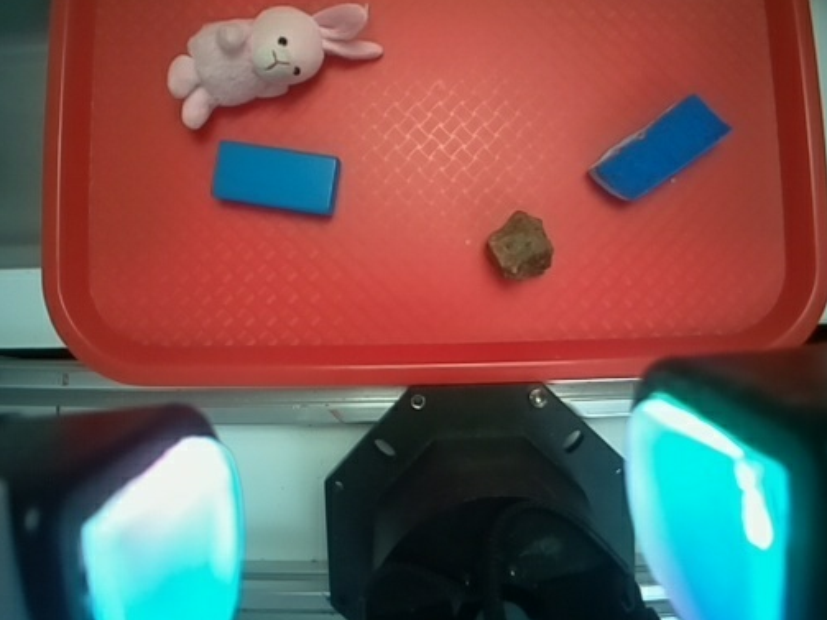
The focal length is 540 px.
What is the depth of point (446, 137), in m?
0.29
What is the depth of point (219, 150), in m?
0.28
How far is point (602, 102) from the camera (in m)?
0.29
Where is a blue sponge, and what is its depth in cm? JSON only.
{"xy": [633, 166], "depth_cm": 27.7}
